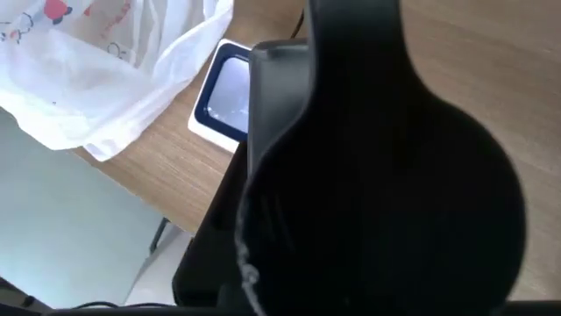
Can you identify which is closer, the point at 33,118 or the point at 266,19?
the point at 33,118

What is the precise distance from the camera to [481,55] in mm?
312

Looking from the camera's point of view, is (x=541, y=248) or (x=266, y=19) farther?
(x=266, y=19)

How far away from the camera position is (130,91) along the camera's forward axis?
1.080 ft

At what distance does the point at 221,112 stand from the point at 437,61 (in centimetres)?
24.9

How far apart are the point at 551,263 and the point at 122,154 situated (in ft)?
1.621

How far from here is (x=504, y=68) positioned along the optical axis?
1.002 feet

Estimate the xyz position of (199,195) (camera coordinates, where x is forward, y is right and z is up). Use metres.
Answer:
(0.347, -0.098, -0.049)

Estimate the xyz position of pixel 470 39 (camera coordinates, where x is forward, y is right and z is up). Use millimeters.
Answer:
(317, 215, 131)

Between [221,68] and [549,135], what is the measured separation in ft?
1.132

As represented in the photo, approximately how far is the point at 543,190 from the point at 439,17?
0.708 feet

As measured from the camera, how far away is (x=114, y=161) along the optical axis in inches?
14.79

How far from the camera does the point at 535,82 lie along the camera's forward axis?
11.71 inches

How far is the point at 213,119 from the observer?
0.985 feet

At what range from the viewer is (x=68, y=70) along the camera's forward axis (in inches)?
12.63

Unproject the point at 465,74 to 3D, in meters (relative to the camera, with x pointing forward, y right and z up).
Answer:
(0.312, 0.207, 0.089)

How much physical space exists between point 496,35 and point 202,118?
1.106ft

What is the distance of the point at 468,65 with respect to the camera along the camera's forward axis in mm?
313

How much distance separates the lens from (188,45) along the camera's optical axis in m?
0.340

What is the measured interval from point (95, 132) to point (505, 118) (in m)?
0.451
